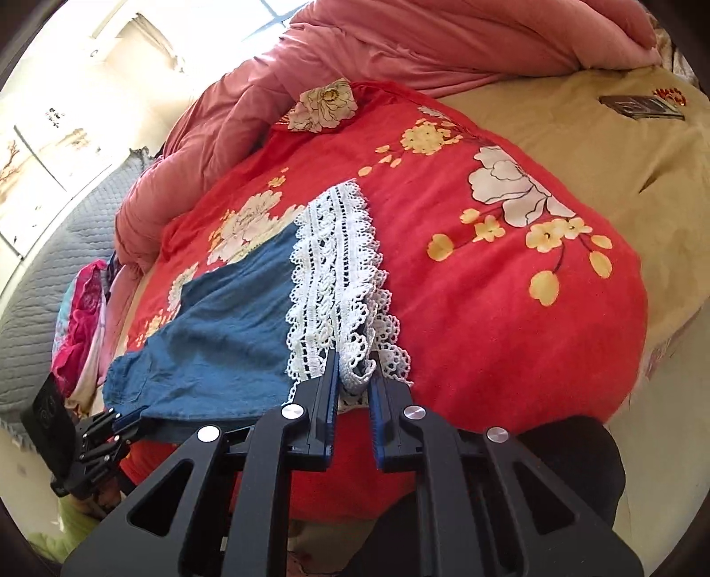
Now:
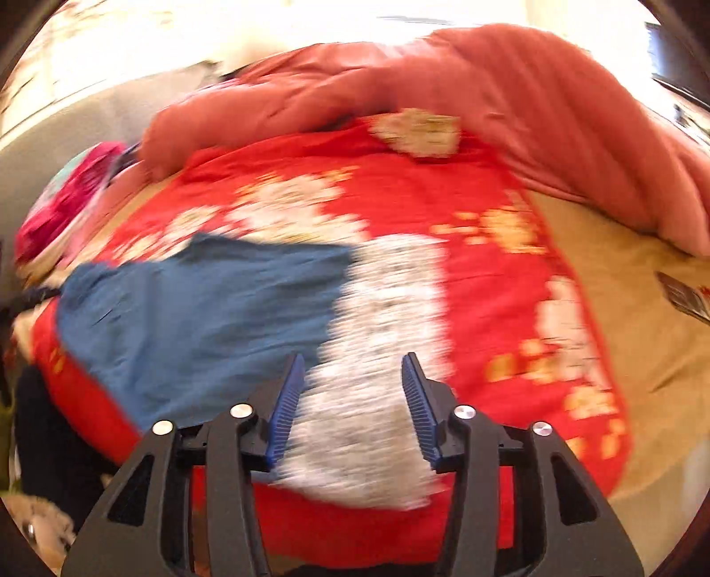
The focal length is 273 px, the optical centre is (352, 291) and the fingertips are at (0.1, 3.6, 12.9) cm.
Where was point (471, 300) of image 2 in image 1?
[400, 208]
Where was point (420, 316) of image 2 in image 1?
[349, 236]
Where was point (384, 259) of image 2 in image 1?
[317, 212]
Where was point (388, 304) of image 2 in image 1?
[324, 241]
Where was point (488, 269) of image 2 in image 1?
[411, 176]
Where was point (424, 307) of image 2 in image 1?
[352, 229]
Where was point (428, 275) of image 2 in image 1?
[352, 204]
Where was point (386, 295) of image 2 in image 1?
[321, 235]
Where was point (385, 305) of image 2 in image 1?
[321, 243]
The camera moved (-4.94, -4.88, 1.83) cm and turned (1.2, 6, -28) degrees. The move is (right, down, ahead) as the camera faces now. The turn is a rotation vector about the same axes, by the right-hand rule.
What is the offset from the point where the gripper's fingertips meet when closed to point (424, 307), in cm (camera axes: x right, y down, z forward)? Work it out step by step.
Same point in image 1: (352, 229)
Lens distortion: small
With the camera's turn undone = (352, 229) rotated by (-1.2, -6, 28) degrees = (352, 235)
Disparity in x = 352 - 424 = -72 px
Pixels from centre = 352 - 352 = 0 px
Depth = (focal length * move right - pixels from centre * move ahead) / disparity = (273 * (-4.94) - 0 * 1.83) / (-72) = (-1348.62 - 0) / (-72) = -1348.62 / (-72) = 18.7 cm
Right of the camera = (x - centre x) * depth / focal length = (424 - 352) * 18.7 / 273 = 4.9 cm
Down from the camera = (y - centre y) * depth / focal length = (307 - 291) * 18.7 / 273 = 1.1 cm
Offset = (right, down, depth) - fingertips = (4.9, 1.1, 18.7) - (0.1, 3.6, 12.9) = (4.8, -2.5, 5.8) cm
Between the fingers? no
